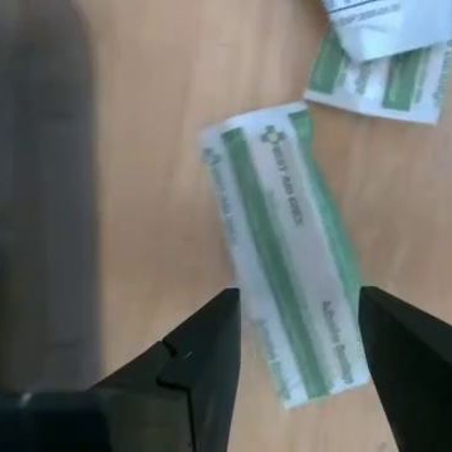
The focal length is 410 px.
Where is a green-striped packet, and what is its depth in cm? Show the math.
Location: (391, 88)
Edge pixels: (314, 66), (446, 82)
Apparent size = √((446 − 314)² + (82 − 66)²) = 133 px
True size ≈ 3.3 cm
Distance = focal length × true size ÷ apparent size = 410 × 3.3 ÷ 133 = 10.2 cm
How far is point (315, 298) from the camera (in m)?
0.118
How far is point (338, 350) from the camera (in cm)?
12.1
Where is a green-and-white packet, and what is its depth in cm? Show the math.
Location: (299, 281)
Edge pixels: (246, 113), (333, 392)
Apparent size = √((333 − 246)² + (392 − 113)²) = 292 px
True size ≈ 8.6 cm
Distance = focal length × true size ÷ apparent size = 410 × 8.6 ÷ 292 = 12.1 cm
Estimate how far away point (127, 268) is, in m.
0.119
